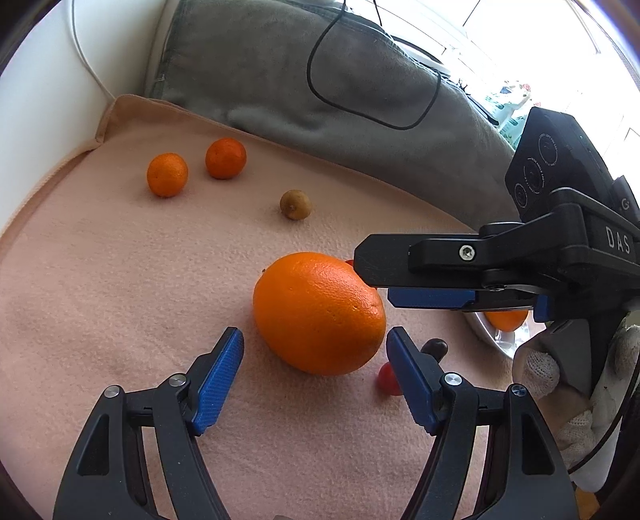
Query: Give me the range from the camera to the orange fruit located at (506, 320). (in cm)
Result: 22.3
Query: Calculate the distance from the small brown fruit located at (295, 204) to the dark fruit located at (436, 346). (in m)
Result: 0.164
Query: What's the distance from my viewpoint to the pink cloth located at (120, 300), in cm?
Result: 10.9
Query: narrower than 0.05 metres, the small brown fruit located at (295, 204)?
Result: yes
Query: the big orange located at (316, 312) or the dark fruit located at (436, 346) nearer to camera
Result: big orange
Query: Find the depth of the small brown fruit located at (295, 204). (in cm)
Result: 20.4
